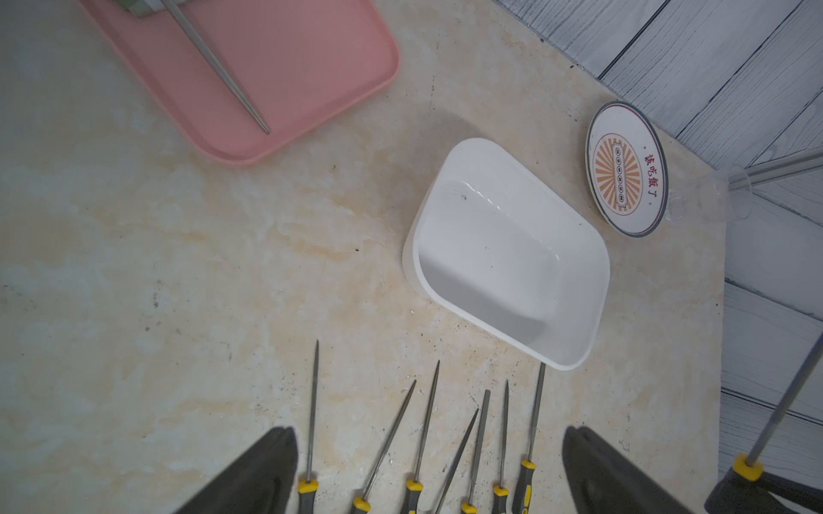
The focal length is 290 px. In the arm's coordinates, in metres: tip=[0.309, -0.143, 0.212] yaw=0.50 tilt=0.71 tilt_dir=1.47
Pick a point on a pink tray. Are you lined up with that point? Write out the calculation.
Pink tray: at (310, 56)
Spot straight below the gripper: (327, 344)
Offset right in the picture ≈ -0.025 m
Offset up in the picture ≈ 0.260 m
Picture right, in the arm's axes = (cos(yaw), sin(yaw)) = (cos(0.50), sin(0.50)) = (0.878, 0.479)
Picture up, in the arm's axes = (-sin(yaw), cos(yaw)) = (-0.479, 0.878)
Move = offset right × picture right + offset up × picture up = -0.025 × (0.878, 0.479) + 0.260 × (-0.479, 0.878) = (-0.146, 0.216) m
Goal = tip + move = (0.309, -0.143) + (-0.146, 0.216) = (0.163, 0.073) m
Length of the move = √((-0.146)² + 0.216²) = 0.261 m
Lined up (within 0.02 m)? 0.261 ≥ 0.02, so no
